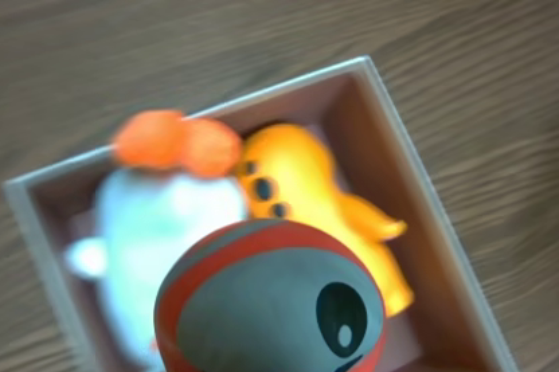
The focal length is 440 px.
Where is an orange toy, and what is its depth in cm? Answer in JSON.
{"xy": [284, 172], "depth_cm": 24.5}
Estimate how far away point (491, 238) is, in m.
0.34
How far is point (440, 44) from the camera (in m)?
0.35
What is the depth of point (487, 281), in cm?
33.2
